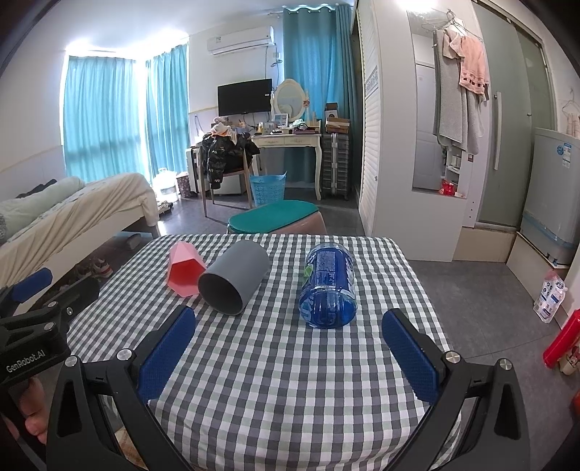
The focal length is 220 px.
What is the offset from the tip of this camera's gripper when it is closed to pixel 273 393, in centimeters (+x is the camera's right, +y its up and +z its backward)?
(-1.9, -11.3, -5.8)

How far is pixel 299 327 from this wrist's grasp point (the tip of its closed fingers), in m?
0.16

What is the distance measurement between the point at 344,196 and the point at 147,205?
191.8cm

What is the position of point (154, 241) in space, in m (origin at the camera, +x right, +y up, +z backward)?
(-0.343, 0.005, -0.488)

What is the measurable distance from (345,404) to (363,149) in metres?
1.95

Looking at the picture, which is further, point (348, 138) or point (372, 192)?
point (348, 138)

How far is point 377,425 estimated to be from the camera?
14.6 cm

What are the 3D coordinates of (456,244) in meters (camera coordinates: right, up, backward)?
(1.083, -0.003, -1.171)

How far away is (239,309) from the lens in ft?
0.94

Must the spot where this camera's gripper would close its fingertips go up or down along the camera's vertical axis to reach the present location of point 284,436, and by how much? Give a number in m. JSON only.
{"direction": "down", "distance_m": 0.135}

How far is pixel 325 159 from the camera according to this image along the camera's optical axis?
7.137 feet

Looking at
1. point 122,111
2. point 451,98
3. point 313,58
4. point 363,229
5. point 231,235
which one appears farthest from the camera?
point 122,111

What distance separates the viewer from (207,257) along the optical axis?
0.42m

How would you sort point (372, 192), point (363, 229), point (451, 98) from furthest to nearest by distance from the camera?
point (363, 229), point (372, 192), point (451, 98)

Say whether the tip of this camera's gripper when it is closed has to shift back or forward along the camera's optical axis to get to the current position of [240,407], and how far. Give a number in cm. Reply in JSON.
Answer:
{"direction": "forward", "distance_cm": 4.2}

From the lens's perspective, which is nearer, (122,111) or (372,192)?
(372,192)

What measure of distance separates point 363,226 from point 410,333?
172.3cm

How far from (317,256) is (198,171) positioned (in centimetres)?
268.3

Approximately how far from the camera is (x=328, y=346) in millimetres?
240

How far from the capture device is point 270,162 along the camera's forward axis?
2.61 metres

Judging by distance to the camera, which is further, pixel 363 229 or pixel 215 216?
pixel 215 216

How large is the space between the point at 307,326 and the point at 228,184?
2571mm

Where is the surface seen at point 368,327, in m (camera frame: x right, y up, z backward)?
(0.100, -0.107, -0.262)

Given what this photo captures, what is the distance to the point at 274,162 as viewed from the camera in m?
2.61

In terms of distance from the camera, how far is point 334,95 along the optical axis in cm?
214.6

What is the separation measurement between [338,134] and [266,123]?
0.91m

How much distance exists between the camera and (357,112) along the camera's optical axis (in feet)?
6.94
